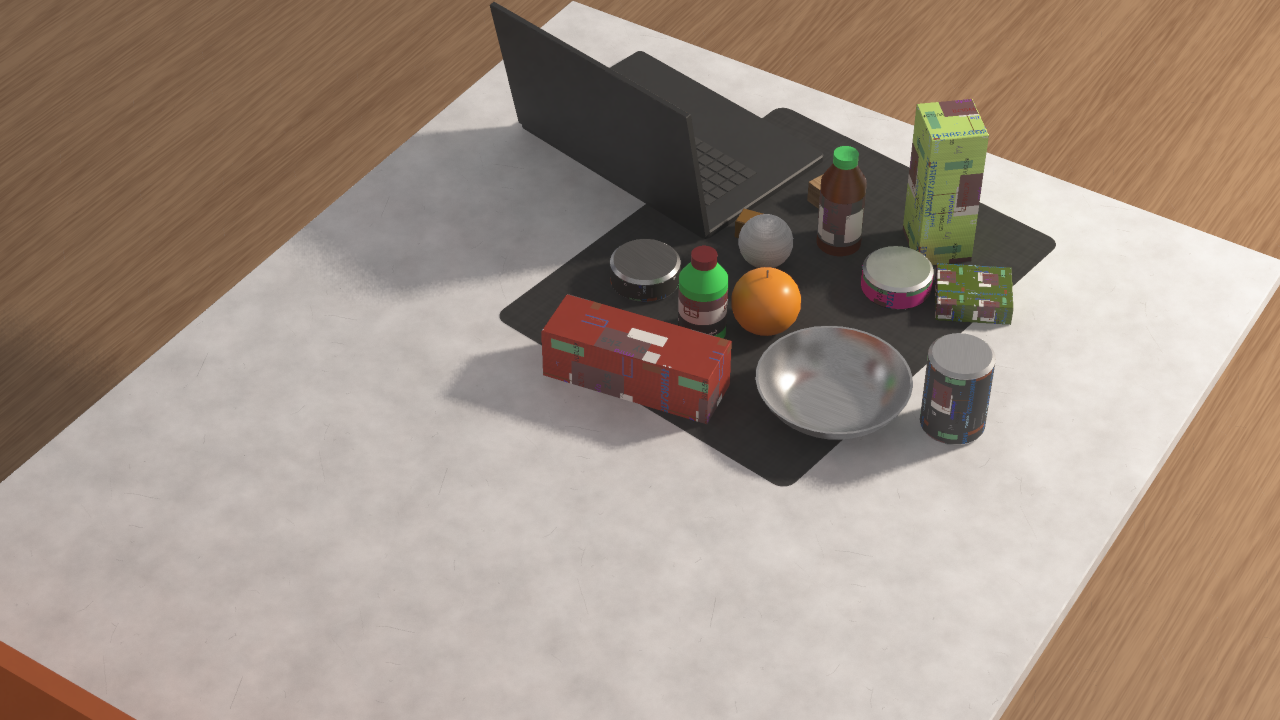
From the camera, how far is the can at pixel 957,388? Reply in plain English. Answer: About 7.7 feet.
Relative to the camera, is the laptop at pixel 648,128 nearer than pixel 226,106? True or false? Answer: true
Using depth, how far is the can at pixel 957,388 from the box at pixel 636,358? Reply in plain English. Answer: The distance is about 1.2 feet.
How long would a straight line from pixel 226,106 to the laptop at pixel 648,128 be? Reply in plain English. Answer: About 5.3 feet apart.
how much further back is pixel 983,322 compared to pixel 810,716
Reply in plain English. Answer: Pixel 983,322 is farther by 1.4 feet.
